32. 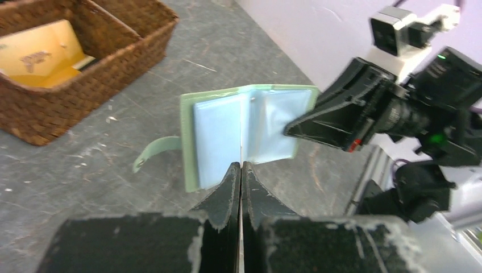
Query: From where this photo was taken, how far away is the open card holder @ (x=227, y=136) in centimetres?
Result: 24.0 centimetres
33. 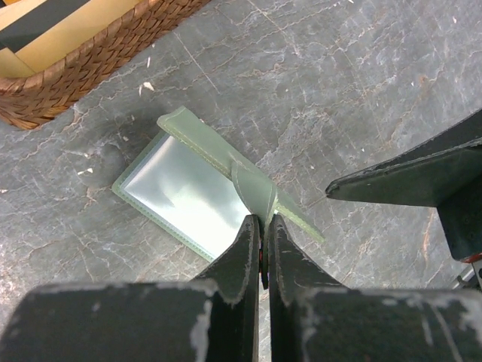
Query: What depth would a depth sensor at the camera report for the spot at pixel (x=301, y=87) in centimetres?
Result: 30.3 centimetres
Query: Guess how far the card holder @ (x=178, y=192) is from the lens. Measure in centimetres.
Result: 24.5 centimetres
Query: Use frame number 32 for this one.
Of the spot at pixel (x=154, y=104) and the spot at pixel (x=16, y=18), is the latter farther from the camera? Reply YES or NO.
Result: NO
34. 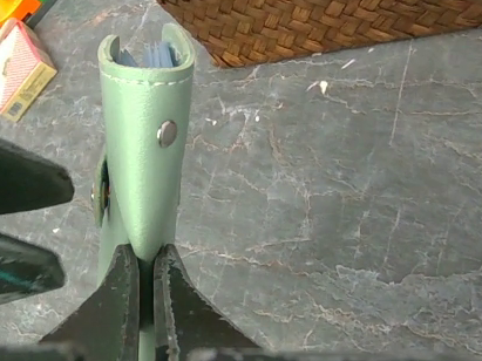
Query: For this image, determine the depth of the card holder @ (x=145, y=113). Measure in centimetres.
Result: 11.7 centimetres
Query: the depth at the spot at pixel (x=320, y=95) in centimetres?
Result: 29.7 centimetres
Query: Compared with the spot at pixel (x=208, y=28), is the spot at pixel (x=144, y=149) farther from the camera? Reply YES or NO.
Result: NO
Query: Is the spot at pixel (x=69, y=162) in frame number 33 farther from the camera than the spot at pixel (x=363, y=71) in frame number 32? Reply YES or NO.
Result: NO
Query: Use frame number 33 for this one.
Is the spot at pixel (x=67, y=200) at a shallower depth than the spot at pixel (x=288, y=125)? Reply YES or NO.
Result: YES
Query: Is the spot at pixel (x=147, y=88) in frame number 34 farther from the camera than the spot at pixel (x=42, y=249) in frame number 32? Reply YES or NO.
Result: NO
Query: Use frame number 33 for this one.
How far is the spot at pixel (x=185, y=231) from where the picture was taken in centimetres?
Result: 25.0 centimetres
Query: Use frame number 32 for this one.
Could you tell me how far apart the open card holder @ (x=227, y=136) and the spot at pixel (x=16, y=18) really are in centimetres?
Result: 24.1 centimetres
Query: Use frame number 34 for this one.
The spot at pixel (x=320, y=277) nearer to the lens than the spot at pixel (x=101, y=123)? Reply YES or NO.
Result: YES
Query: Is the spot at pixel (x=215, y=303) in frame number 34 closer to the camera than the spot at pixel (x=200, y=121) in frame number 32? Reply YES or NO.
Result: NO
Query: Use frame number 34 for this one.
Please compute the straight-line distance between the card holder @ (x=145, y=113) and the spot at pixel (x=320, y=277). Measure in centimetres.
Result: 16.6 centimetres
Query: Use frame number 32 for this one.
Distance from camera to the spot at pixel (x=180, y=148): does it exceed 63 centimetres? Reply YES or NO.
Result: NO
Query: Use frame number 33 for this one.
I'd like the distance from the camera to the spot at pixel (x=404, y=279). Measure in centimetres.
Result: 36.4 centimetres
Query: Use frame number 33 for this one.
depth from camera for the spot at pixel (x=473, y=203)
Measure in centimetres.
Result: 17.3 centimetres
